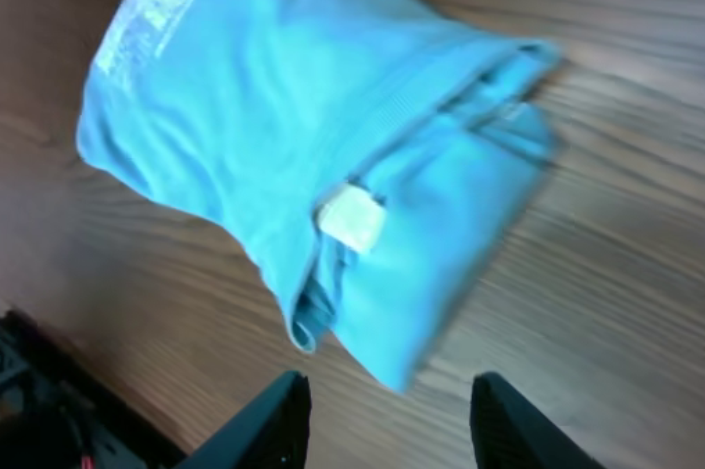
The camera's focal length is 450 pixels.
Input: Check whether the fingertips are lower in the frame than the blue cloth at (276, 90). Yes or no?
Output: yes
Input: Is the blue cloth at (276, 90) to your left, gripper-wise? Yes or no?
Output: yes
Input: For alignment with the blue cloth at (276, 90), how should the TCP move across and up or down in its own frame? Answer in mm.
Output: 51 mm to the left, then 44 mm up
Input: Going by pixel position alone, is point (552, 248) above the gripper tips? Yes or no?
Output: yes
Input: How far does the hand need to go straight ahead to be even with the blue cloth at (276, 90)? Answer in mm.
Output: around 136 mm
